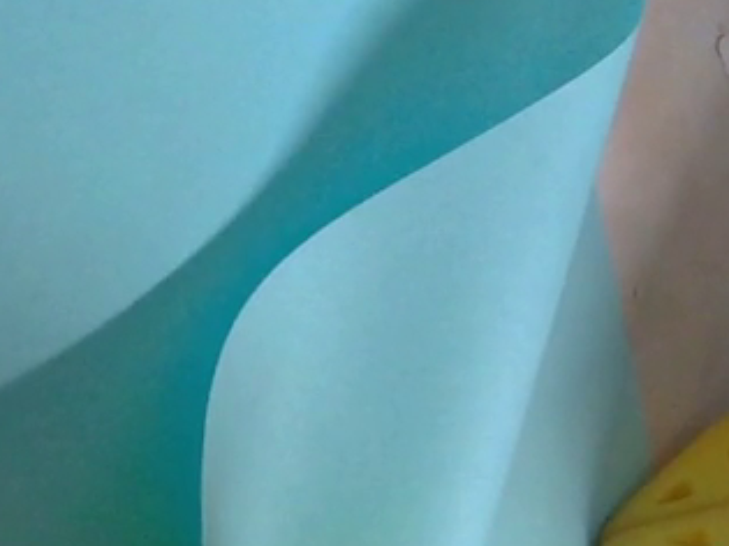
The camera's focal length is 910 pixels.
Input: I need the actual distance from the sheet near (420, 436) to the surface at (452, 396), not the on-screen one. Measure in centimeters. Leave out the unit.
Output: 0.7
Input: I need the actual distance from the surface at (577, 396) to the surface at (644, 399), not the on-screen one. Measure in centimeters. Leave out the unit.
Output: 2.0
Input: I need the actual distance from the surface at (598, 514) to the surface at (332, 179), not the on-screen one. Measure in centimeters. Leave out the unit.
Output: 7.8
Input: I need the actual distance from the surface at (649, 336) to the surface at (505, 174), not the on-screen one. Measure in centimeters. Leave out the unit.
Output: 5.1
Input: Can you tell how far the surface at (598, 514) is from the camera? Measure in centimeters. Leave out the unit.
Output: 14.5
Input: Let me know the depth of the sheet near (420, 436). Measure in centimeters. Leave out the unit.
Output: 10.8
